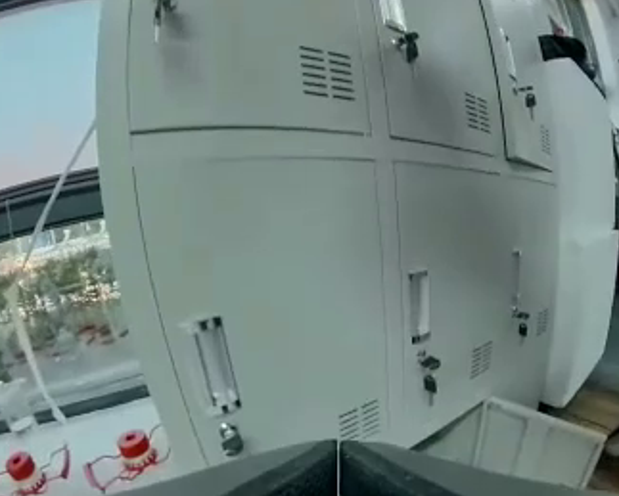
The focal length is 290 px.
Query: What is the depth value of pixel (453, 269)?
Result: 460 millimetres.
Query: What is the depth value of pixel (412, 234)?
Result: 414 millimetres.
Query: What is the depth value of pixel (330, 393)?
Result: 346 millimetres.
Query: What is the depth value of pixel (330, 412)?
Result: 346 millimetres.
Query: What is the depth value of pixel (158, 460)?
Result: 551 millimetres.
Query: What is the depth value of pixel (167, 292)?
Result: 265 millimetres.
